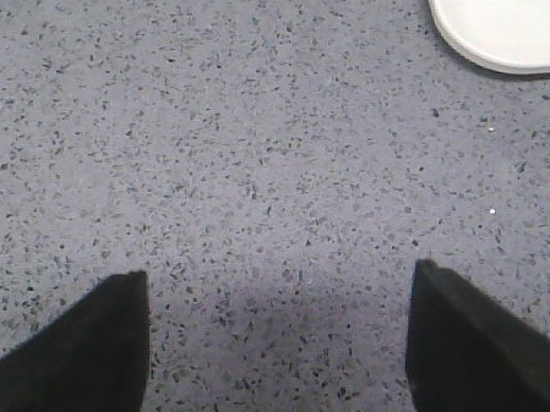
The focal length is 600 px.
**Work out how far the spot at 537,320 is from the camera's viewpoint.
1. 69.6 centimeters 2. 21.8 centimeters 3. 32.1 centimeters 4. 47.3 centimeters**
2

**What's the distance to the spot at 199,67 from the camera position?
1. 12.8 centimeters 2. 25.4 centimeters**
2

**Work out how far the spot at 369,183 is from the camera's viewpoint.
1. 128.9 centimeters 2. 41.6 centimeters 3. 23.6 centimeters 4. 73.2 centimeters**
3

